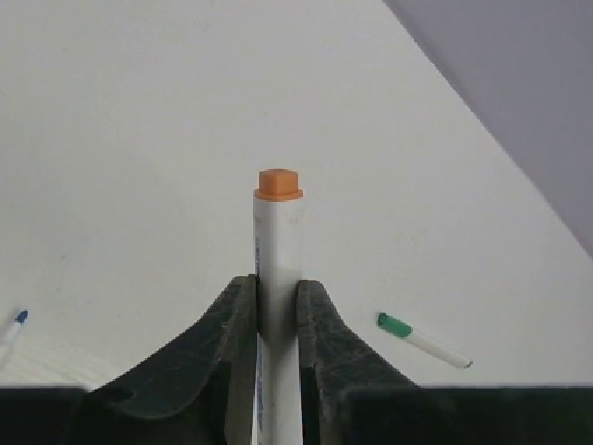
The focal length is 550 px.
Determine whether the spot at pixel (154, 388) is positioned at a distance of less than 2 inches from the camera.
a: Yes b: No

b: No

camera to the spot at pixel (578, 48) longer than camera to the spot at pixel (501, 212)?
a: Yes b: No

b: No

Quick one: depth of the spot at pixel (253, 32)?
a: 2.0 inches b: 4.1 inches c: 8.2 inches d: 16.5 inches

d: 16.5 inches

What is the direct line distance between the spot at pixel (253, 32) and the spot at pixel (197, 157)?
a: 4.7 inches b: 21.5 inches c: 46.2 inches d: 10.0 inches

a: 4.7 inches

The spot at pixel (197, 157) is how far from the camera?
a: 7.1 inches b: 14.5 inches c: 3.5 inches d: 29.4 inches

b: 14.5 inches

What's the range from the camera to the spot at pixel (67, 307)?
a: 11.6 inches b: 16.8 inches c: 8.1 inches

a: 11.6 inches

Is the spot at pixel (456, 126) less than 40 inches from the camera?
a: No b: Yes

b: Yes

